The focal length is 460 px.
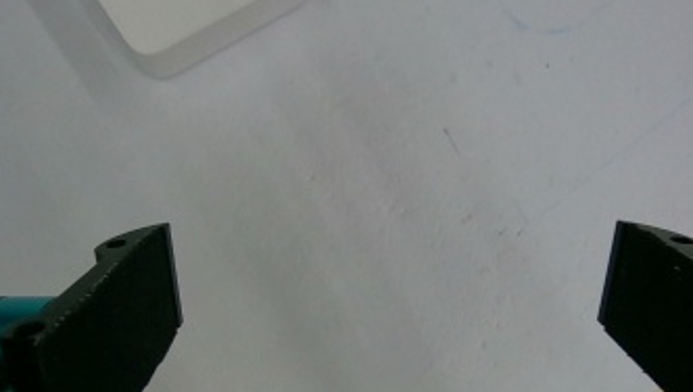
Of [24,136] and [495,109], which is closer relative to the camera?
[24,136]

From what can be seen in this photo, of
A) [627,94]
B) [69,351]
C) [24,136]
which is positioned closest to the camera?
[69,351]

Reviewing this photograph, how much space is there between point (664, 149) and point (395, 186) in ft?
0.52

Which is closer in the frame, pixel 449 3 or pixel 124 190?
pixel 124 190

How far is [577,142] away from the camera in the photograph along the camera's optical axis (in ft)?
0.80

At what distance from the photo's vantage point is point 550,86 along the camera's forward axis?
241 mm

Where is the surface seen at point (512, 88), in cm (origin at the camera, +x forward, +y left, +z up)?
(23.6, -8.5, 5.5)

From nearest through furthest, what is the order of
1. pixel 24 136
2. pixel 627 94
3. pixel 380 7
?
1. pixel 24 136
2. pixel 380 7
3. pixel 627 94

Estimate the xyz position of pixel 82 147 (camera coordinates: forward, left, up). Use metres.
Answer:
(0.191, 0.112, 0.021)

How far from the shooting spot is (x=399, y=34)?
22.5 centimetres

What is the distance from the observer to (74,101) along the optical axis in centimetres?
19.1

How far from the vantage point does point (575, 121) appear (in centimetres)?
24.3

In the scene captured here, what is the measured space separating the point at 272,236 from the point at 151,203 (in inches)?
2.14

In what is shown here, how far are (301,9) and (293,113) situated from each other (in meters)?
0.05

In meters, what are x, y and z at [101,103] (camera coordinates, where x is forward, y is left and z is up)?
(0.194, 0.105, 0.040)

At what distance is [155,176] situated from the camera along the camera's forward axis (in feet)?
0.65

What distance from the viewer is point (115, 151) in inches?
7.63

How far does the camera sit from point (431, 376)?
219 mm

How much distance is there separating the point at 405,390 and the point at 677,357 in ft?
0.51

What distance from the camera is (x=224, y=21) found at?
0.18m

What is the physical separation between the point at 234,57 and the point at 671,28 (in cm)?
24.1

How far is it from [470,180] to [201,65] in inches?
5.47

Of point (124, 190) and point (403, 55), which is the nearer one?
point (124, 190)
